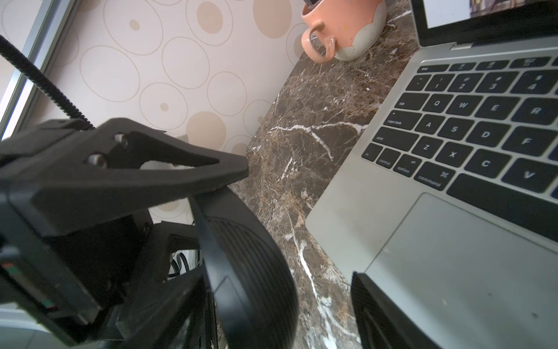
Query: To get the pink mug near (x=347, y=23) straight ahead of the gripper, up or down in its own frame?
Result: It's up.
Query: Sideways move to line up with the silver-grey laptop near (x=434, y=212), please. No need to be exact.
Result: 11 cm right, approximately.
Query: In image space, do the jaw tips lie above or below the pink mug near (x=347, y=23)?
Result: The jaw tips appear below the pink mug near (x=347, y=23) in the photo.
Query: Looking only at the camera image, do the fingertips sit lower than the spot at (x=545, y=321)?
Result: No.
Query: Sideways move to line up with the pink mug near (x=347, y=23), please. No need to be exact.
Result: 9 cm right, approximately.
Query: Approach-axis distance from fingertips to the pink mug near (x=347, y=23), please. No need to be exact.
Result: Approximately 24 cm.
